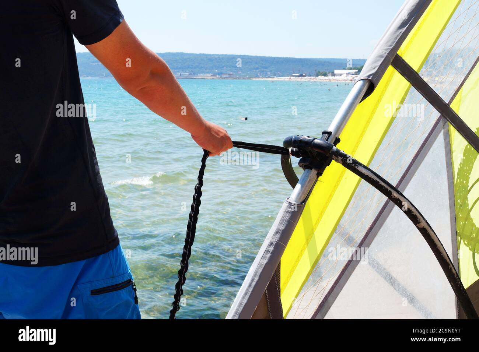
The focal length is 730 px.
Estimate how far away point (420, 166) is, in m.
2.23
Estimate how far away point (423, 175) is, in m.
2.23
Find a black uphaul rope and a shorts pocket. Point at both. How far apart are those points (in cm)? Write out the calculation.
Black uphaul rope: at (195, 213), depth ≈ 212.8 cm
Shorts pocket: at (110, 298), depth ≈ 205.1 cm
Gap across the image ≈ 33.2 cm
Depth gap = 212.8 - 205.1 = 7.7 cm
Distance = sqrt(gap across the image^2 + depth gap^2) = sqrt(33.2^2 + 7.7^2) = 34.1 cm
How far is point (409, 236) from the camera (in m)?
2.19
